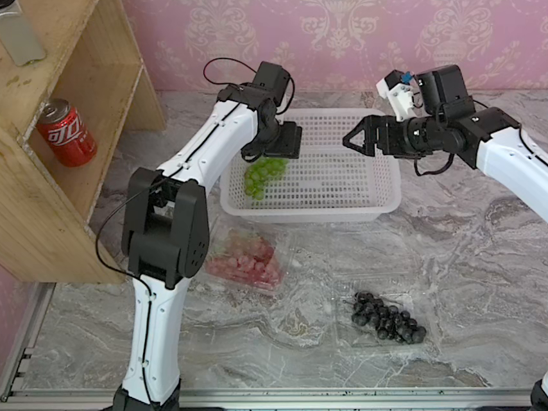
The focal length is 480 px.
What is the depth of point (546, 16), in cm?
108.7
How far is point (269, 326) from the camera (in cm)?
86.7
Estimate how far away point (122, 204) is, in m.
1.03
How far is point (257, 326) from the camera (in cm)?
86.6
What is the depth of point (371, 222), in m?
1.00
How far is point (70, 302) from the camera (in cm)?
89.6
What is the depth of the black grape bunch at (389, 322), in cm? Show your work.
Real size: about 12.7 cm
Endpoints: (355, 304), (423, 340)
Apparent size = sqrt((423 - 355)^2 + (340 - 304)^2) = 77 px
Depth = focal length * real size / apparent size = 480 * 12.7 / 77 = 79.2 cm
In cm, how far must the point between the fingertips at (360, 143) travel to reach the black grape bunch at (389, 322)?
31.8
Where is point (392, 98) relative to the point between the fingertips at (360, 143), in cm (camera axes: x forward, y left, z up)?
-6.0, -4.8, 7.7
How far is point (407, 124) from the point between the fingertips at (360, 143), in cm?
12.1
